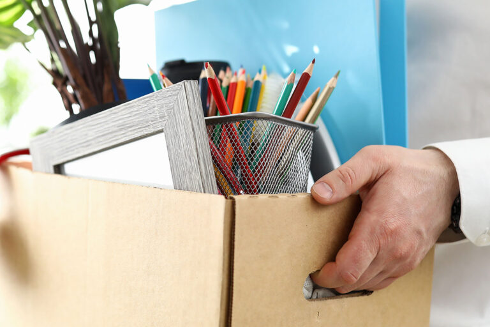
Along the camera's viewing axis, the mesh pencil holder is 46.3 cm out.
The colored pencil near 231,131 sits 45.5 cm from the camera.
The width across the mesh pencil holder works out to 8.7 cm.
The mesh pencil holder near 260,153 and the box handle cutout near 326,292 are 12.8 cm apart.
